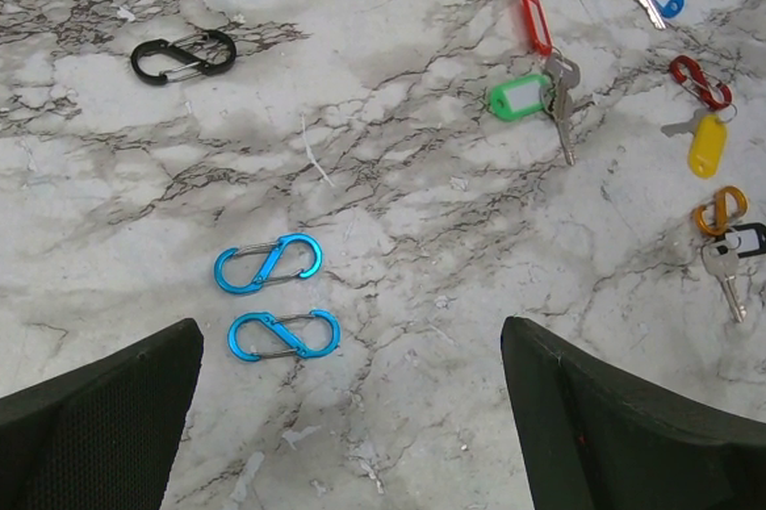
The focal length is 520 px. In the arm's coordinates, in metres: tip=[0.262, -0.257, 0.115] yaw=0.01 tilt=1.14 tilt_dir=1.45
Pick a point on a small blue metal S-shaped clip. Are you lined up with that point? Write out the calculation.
Small blue metal S-shaped clip: pixel (273, 251)
Going straight down, the gripper lands at: (301, 356)
Offset right in the picture ≈ -0.016 m
Offset up in the picture ≈ 0.049 m
Picture right, in the arm's axes = (cos(yaw), sin(yaw)) = (cos(0.01), sin(0.01)) = (1.000, 0.010)
Picture up, in the arm's axes = (-sin(yaw), cos(yaw)) = (-0.010, 1.000)
Move = offset right × picture right + offset up × picture up = -0.016 × (1.000, 0.010) + 0.049 × (-0.010, 1.000) = (-0.016, 0.049) m
Goal = tip + move = (0.262, -0.257) + (-0.016, 0.049) = (0.246, -0.208) m
Distance to move = √((-0.016)² + 0.049²) = 0.052 m
Lined up (within 0.02 m)? 0.052 ≥ 0.02, so no
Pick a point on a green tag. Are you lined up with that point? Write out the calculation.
Green tag: pixel (513, 100)
Going straight down, the gripper lands at: (301, 356)
Offset right in the picture ≈ 0.122 m
Offset up in the picture ≈ 0.153 m
Picture right, in the arm's axes = (cos(yaw), sin(yaw)) = (cos(0.01), sin(0.01)) = (1.000, 0.010)
Picture up, in the arm's axes = (-sin(yaw), cos(yaw)) = (-0.010, 1.000)
Move = offset right × picture right + offset up × picture up = 0.122 × (1.000, 0.010) + 0.153 × (-0.010, 1.000) = (0.120, 0.154) m
Goal = tip + move = (0.262, -0.257) + (0.120, 0.154) = (0.382, -0.103) m
Distance to move = √(0.120² + 0.154²) = 0.195 m
Lined up (within 0.02 m)? 0.195 ≥ 0.02, so no
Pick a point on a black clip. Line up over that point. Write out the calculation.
Black clip: pixel (175, 49)
Going straight down, the gripper lands at: (301, 356)
Offset right in the picture ≈ -0.069 m
Offset up in the picture ≈ 0.149 m
Picture right, in the arm's axes = (cos(yaw), sin(yaw)) = (cos(0.01), sin(0.01)) = (1.000, 0.010)
Picture up, in the arm's axes = (-sin(yaw), cos(yaw)) = (-0.010, 1.000)
Move = offset right × picture right + offset up × picture up = -0.069 × (1.000, 0.010) + 0.149 × (-0.010, 1.000) = (-0.070, 0.148) m
Goal = tip + move = (0.262, -0.257) + (-0.070, 0.148) = (0.192, -0.109) m
Distance to move = √((-0.070)² + 0.148²) = 0.164 m
Lined up already (within 0.02 m)? 0.164 ≥ 0.02, so no
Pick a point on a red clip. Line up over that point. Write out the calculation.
Red clip: pixel (700, 80)
Going straight down, the gripper lands at: (301, 356)
Offset right in the picture ≈ 0.273 m
Offset up in the picture ≈ 0.194 m
Picture right, in the arm's axes = (cos(yaw), sin(yaw)) = (cos(0.01), sin(0.01)) = (1.000, 0.010)
Picture up, in the arm's axes = (-sin(yaw), cos(yaw)) = (-0.010, 1.000)
Move = offset right × picture right + offset up × picture up = 0.273 × (1.000, 0.010) + 0.194 × (-0.010, 1.000) = (0.271, 0.197) m
Goal = tip + move = (0.262, -0.257) + (0.271, 0.197) = (0.533, -0.060) m
Distance to move = √(0.271² + 0.197²) = 0.335 m
Lined up already (within 0.02 m)? 0.335 ≥ 0.02, so no
